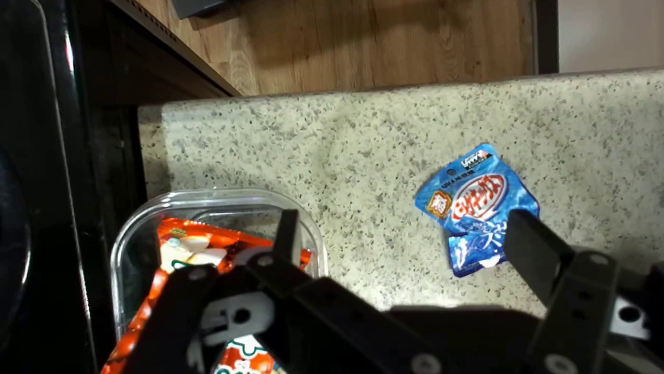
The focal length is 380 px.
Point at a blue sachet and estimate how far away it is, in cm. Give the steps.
Pixel: (469, 196)
Edge pixels: (445, 232), (522, 184)
Span in pixels = √((522 − 445)² + (232 − 184)²) = 91 px
Actual span ≈ 7.3 cm
Distance from the camera = focal length × actual span / span in pixels = 380 × 7.3 / 91 = 30.5 cm
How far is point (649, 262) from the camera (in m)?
0.348
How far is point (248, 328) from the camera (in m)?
0.116
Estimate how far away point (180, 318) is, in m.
0.091
